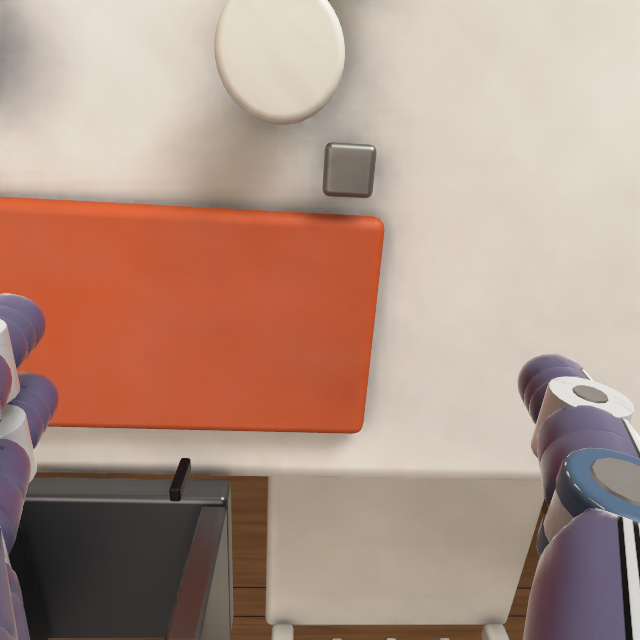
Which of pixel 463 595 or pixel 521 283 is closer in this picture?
pixel 521 283

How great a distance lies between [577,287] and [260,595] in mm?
1496

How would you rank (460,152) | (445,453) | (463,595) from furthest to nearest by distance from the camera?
(463,595) > (445,453) > (460,152)

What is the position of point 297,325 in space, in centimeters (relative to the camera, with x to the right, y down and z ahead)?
(-1.1, 0.3, 22.0)

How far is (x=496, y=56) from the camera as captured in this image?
0.19 metres

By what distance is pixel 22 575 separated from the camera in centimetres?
25.3

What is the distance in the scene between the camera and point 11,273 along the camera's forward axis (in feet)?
0.67

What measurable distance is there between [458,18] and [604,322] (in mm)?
169

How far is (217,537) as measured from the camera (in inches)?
9.10

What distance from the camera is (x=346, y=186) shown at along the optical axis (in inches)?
7.46

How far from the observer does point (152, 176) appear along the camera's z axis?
0.668ft

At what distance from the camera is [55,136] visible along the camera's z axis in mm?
196

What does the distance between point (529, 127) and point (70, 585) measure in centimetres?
35.8

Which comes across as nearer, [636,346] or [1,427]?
[1,427]

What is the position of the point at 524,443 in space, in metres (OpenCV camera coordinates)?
(0.123, 0.074, 0.268)

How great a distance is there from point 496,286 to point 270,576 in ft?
2.16

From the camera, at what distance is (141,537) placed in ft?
0.85

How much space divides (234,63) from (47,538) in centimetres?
27.1

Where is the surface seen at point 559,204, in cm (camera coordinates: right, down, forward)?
(11.6, -5.6, 21.6)

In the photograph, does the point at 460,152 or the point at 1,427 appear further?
the point at 460,152

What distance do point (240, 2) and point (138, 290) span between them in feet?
0.41

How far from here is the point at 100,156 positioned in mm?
200

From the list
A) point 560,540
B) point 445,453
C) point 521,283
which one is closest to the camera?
point 560,540
